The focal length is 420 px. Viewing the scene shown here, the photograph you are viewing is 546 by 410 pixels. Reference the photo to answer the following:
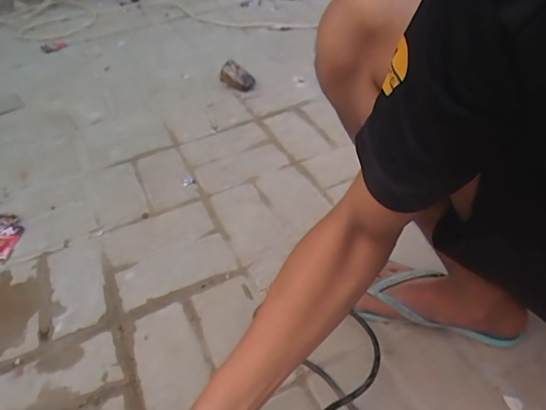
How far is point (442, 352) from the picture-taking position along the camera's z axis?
1.907 ft

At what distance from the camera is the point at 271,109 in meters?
1.039

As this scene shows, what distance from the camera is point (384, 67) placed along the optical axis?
0.398 m

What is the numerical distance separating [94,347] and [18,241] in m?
0.296

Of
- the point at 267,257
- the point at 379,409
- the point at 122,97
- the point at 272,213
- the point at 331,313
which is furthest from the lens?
the point at 122,97

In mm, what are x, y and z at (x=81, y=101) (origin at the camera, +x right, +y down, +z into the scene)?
(-517, -280, 1136)

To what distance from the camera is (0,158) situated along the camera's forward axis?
94.1 cm

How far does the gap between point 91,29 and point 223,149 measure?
0.831 metres

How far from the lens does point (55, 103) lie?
1.127m

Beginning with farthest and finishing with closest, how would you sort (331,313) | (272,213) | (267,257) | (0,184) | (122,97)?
1. (122,97)
2. (0,184)
3. (272,213)
4. (267,257)
5. (331,313)

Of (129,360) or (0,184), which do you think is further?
(0,184)

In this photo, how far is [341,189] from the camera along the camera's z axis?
2.725 ft

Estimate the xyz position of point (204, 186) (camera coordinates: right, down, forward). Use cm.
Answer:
(-14.0, -3.7, 86.4)

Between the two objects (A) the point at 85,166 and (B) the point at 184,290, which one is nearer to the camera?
(B) the point at 184,290

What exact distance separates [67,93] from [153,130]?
353 mm

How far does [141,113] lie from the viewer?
108.9cm

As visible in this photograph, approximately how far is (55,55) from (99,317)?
3.583 ft

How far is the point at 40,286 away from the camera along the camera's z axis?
705mm

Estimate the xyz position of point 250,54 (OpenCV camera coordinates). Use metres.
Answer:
(-0.064, -0.424, 1.187)

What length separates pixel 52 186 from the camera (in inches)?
35.01

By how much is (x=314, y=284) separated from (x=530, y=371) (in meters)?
0.361

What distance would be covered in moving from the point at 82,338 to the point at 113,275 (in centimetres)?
11.7
